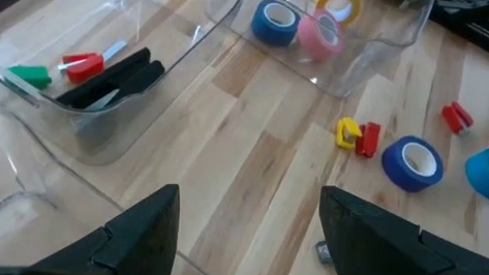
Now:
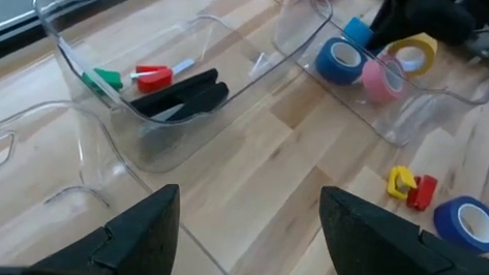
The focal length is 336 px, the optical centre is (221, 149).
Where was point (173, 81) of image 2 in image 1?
[104, 66]
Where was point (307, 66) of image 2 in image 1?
[244, 32]
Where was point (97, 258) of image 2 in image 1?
on the gripper
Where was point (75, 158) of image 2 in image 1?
[6, 165]
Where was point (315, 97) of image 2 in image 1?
[255, 62]
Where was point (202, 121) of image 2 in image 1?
[138, 104]
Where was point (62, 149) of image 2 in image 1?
out of view
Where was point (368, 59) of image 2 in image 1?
[302, 16]
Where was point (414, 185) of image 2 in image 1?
[359, 134]
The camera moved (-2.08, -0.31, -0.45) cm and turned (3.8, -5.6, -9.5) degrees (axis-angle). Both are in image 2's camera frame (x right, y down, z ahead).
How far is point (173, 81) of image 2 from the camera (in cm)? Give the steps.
Match in image 1: (104, 66)
Lens distortion: small
Corrected for the turn = (104, 66) rotated by (-3.8, 5.6, 9.5) degrees = (154, 76)
Disparity in x = 154 - 173 = -19 px
Pixels from centre = 154 - 221 = -67 px
Depth = (focal length * move right - pixels from centre * move ahead) / disparity = (336 * (-2.08) - (-67) * (-0.45)) / (-19) = (-698.88 - 30.15) / (-19) = -729.03 / (-19) = 38.4 cm
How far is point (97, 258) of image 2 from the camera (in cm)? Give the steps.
Match in image 1: it moves with the camera, so can't triangulate
Depth ≈ 6.2 cm
